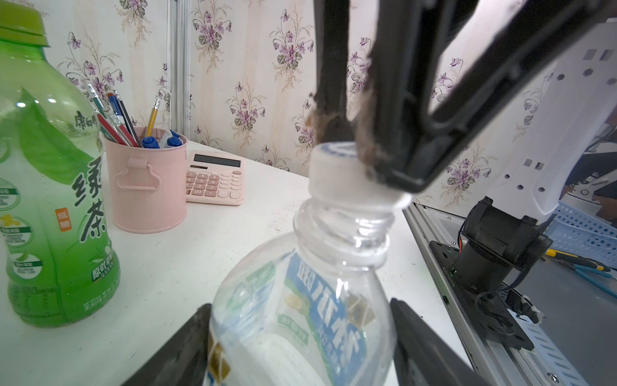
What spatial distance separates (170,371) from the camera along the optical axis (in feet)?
0.22

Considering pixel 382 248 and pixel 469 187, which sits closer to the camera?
pixel 382 248

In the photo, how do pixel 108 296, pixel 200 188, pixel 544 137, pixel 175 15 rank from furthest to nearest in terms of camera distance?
pixel 175 15 → pixel 200 188 → pixel 544 137 → pixel 108 296

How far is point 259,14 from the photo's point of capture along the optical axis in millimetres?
583

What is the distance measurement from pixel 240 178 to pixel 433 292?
0.40 m

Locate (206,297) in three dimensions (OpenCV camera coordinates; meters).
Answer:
(-0.108, 0.110, 0.238)

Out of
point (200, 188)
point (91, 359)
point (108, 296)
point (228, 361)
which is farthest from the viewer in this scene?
point (200, 188)

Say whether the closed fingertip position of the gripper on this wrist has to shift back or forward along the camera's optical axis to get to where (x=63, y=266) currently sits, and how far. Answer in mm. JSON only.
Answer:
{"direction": "forward", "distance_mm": 70}

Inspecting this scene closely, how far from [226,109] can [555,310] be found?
86.7 cm

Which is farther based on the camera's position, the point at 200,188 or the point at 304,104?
the point at 304,104

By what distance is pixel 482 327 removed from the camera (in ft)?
0.95

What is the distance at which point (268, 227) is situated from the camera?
1.234ft

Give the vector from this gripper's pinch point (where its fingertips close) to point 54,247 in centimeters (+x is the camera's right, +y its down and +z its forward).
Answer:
(-18.4, -1.2, 6.3)

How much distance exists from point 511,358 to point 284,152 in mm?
620

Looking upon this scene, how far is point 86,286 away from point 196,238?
5.20 inches

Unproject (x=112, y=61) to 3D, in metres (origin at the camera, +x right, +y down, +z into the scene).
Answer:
(-0.431, -0.271, 0.484)

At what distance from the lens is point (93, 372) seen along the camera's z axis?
6.44 inches

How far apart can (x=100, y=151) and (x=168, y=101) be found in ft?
1.96

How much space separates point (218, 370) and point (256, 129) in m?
0.67

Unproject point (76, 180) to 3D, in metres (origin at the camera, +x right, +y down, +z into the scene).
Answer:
(-0.163, -0.006, 0.154)

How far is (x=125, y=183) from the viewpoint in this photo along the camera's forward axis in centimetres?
26.2

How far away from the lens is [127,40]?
1.652 feet

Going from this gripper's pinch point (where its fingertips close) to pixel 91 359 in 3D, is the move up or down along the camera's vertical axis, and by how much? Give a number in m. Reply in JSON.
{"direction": "down", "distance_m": 0.074}

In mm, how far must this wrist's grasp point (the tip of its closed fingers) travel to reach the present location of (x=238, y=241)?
253

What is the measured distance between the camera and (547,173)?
10.94 inches

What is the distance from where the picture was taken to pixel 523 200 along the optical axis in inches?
11.66

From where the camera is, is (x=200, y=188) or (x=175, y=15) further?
(x=175, y=15)
